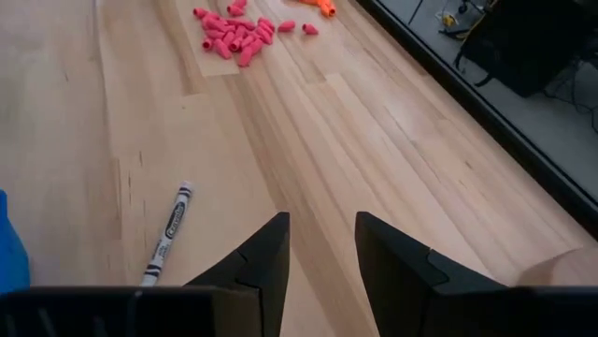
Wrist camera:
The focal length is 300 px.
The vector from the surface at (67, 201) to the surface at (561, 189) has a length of 43.9 cm.
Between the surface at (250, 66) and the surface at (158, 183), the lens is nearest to the surface at (158, 183).
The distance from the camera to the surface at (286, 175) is 26.4 cm.
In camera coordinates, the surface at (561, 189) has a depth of 30.3 cm.
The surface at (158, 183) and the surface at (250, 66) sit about 18.0 cm from each other.
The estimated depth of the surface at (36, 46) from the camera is 30.7 cm.
